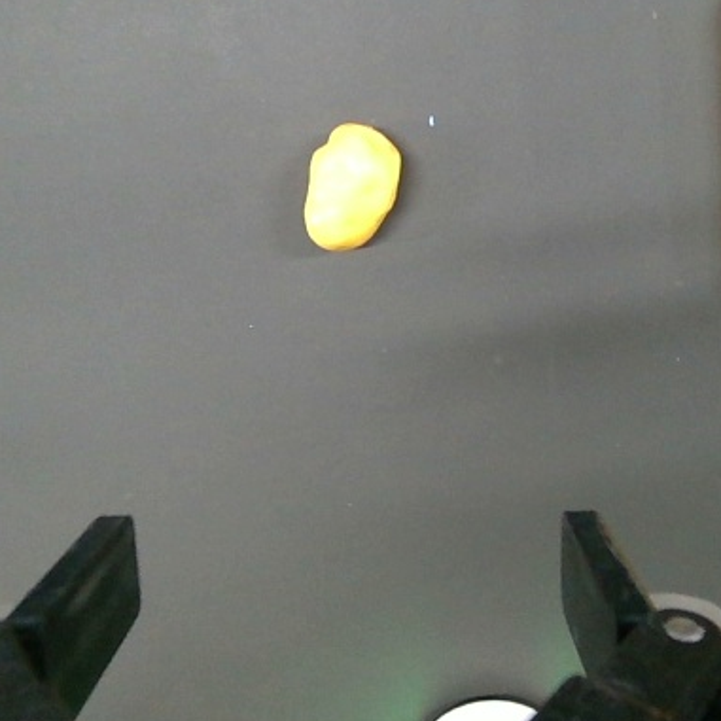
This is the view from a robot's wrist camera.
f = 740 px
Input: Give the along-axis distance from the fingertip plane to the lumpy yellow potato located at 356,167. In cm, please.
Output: 36.7
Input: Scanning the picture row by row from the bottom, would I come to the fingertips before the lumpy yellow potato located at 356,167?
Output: yes
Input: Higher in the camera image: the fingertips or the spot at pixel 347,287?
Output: the spot at pixel 347,287
